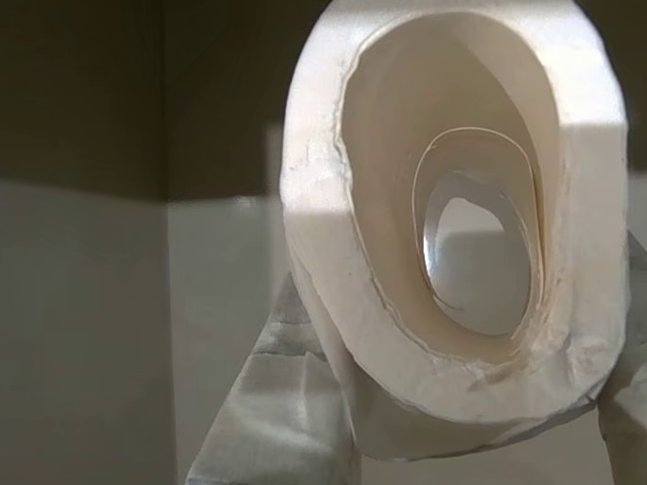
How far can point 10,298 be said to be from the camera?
255mm

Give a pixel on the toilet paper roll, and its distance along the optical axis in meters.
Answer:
(456, 209), 0.240 meters

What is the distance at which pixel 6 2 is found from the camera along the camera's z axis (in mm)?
257

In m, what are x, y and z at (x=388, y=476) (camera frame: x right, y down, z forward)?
(0.027, 0.095, 0.246)

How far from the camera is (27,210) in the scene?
263 millimetres

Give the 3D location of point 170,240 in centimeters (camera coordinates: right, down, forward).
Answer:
(-7.6, -0.1, 32.4)

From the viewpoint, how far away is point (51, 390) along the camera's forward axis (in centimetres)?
26.7

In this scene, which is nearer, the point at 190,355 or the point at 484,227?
the point at 484,227

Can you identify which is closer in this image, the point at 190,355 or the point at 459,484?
the point at 459,484

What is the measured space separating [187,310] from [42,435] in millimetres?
85

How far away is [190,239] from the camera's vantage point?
0.318m

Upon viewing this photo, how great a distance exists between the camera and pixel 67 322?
0.276 metres

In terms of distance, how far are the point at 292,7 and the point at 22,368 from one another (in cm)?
18.8

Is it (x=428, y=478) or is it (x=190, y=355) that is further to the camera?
(x=190, y=355)

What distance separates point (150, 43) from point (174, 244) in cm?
10.0

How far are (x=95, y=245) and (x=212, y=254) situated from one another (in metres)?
0.052

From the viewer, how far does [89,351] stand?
0.284m

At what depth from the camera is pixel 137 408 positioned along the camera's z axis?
0.304 metres
